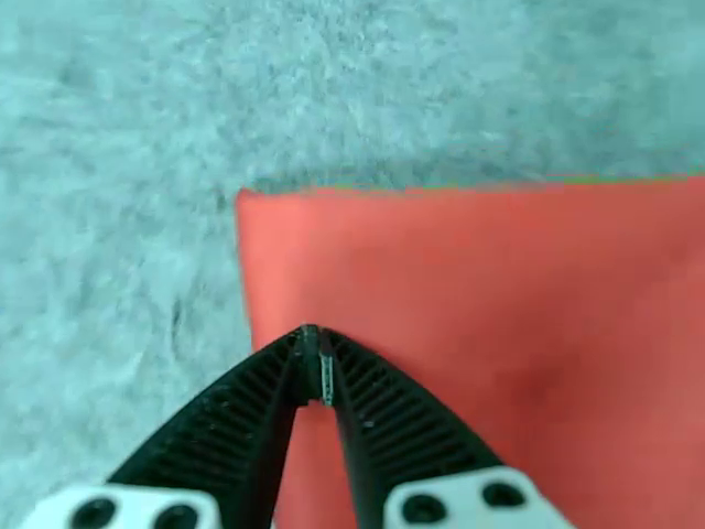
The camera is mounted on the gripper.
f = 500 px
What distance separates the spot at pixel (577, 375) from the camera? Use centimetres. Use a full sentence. The range from the camera to the spot at pixel (577, 375) is 14.8 centimeters.
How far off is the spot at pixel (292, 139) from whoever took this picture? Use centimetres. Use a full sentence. In this image, the depth of the spot at pixel (292, 139) is roughly 13.3 centimeters.
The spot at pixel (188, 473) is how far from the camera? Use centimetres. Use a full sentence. Relative to the camera, the spot at pixel (188, 473) sits at a depth of 8.1 centimeters.
